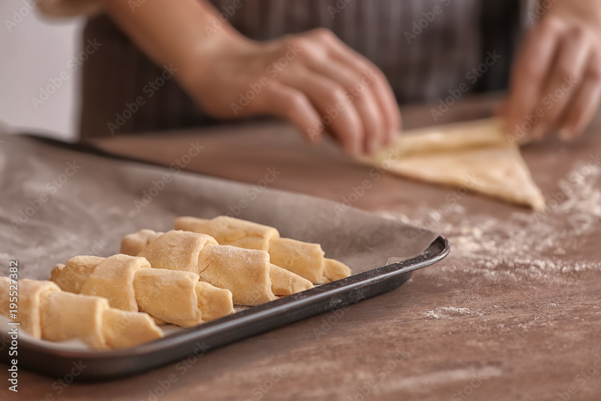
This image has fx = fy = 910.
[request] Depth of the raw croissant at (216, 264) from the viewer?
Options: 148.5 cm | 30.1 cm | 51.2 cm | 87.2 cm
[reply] 51.2 cm
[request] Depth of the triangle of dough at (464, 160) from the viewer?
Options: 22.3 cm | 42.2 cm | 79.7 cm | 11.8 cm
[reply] 79.7 cm
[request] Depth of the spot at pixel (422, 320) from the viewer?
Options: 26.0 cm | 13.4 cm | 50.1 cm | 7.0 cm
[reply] 50.1 cm
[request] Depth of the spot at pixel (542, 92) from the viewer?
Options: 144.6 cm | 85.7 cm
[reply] 85.7 cm
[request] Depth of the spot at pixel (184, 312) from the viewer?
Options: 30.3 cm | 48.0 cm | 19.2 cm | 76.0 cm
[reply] 48.0 cm
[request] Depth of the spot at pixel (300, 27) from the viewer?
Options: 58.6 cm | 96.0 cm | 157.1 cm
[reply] 96.0 cm
